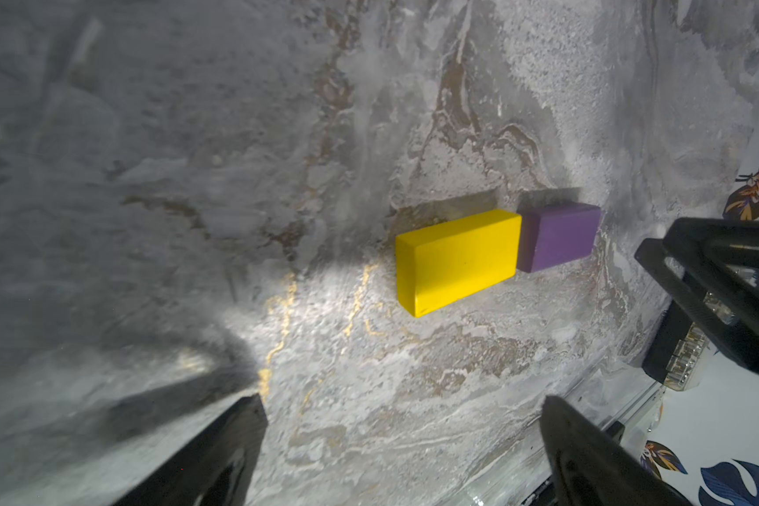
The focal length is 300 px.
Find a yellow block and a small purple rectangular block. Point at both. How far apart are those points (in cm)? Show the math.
Yellow block: at (456, 257), depth ≈ 12.0 cm
Small purple rectangular block: at (562, 227), depth ≈ 15.6 cm
Difference in the image plane ≈ 6.4 cm
Depth difference = 15.6 - 12.0 = 3.6 cm
Straight-line distance = √(difference in the image plane² + depth difference²) = √(6.4² + 3.6²) = 7.3 cm
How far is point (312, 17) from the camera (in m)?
0.08
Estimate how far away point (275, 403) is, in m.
0.11
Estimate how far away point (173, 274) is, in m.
0.08
